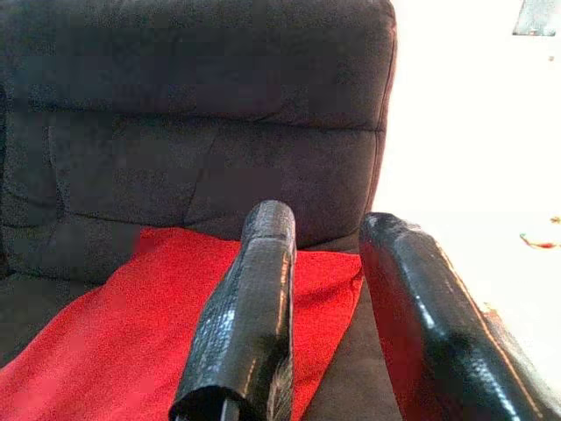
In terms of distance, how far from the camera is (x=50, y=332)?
405 mm

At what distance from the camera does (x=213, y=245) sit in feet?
1.67

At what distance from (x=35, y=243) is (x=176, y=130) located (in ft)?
1.14

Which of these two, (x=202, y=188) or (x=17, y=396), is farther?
(x=202, y=188)

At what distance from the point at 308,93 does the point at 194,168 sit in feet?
0.71

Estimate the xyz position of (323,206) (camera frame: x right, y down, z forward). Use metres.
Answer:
(0.068, 0.000, 0.580)

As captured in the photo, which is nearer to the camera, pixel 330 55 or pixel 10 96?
pixel 330 55

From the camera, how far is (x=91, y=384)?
0.32 metres

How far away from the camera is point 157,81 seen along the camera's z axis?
556mm

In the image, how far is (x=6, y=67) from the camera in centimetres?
59.9

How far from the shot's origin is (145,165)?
1.935 feet

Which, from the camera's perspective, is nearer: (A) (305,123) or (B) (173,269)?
(B) (173,269)

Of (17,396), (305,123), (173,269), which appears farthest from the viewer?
(305,123)

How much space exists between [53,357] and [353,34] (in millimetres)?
552

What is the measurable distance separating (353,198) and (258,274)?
543 mm

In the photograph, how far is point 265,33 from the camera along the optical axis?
51.5cm

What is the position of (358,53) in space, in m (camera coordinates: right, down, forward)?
(0.114, -0.226, 0.523)

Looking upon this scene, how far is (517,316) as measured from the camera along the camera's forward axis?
115.3 centimetres

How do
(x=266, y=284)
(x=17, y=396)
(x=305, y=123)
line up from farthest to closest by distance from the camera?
1. (x=305, y=123)
2. (x=17, y=396)
3. (x=266, y=284)

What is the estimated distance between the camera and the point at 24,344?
1.574 ft

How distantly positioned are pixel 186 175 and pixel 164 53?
190mm

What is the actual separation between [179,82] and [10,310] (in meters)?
0.43

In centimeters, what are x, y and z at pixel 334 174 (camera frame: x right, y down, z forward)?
(8.5, -5.0, 57.2)
